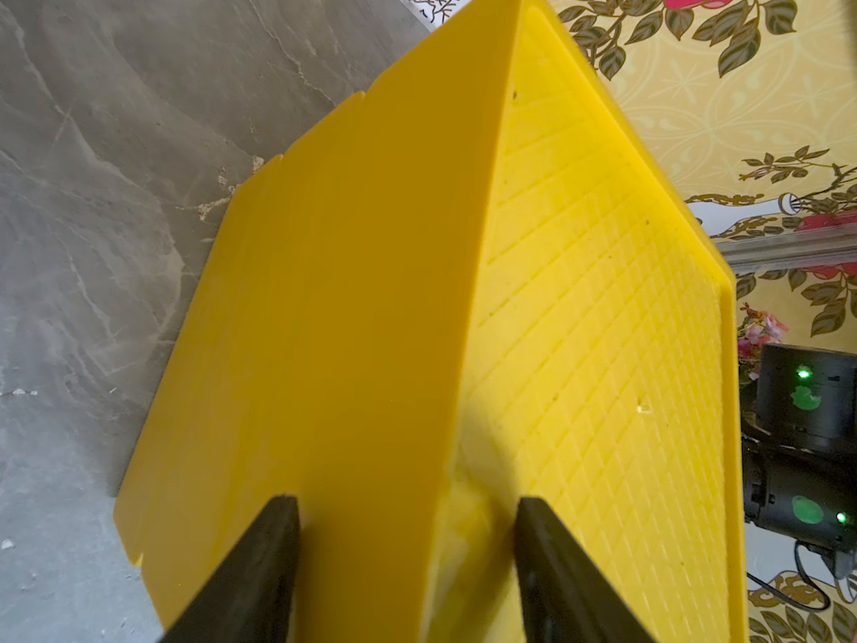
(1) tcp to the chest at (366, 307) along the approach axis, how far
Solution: 4 cm.
